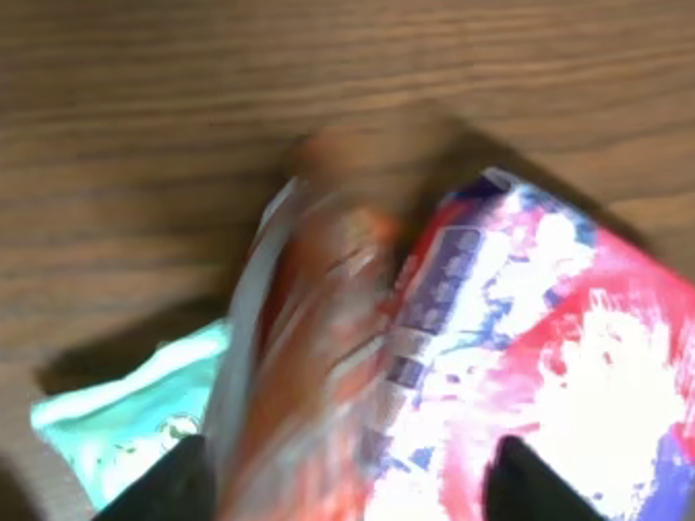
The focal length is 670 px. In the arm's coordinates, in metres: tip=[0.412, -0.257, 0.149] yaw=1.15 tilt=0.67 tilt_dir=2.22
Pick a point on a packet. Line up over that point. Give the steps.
Packet: pixel (559, 346)
Going straight down, the gripper lands at: (200, 382)
Gap right in the picture ≈ 0.106 m
Gap up in the picture ≈ 0.012 m
Picture right, in the arm's axes = (cos(yaw), sin(yaw)) = (cos(1.15), sin(1.15)) = (0.408, 0.913)
Picture up, in the arm's axes = (-sin(yaw), cos(yaw)) = (-0.913, 0.408)
Move = gap right × picture right + gap up × picture up = 0.106 × (0.408, 0.913) + 0.012 × (-0.913, 0.408) = (0.032, 0.102) m
Goal = tip + move = (0.412, -0.257) + (0.032, 0.102) = (0.444, -0.155) m
Distance to move = √(0.032² + 0.102²) = 0.107 m
Lined up to begin with (within 0.02 m)? 0.107 ≥ 0.02, so no
